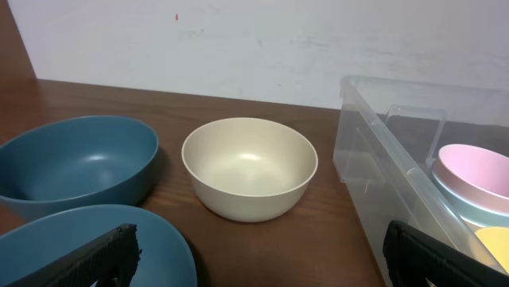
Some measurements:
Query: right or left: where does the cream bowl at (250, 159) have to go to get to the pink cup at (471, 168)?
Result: right
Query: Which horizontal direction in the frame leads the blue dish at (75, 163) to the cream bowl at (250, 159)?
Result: right
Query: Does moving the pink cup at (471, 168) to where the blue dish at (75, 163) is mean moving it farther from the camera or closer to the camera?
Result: farther
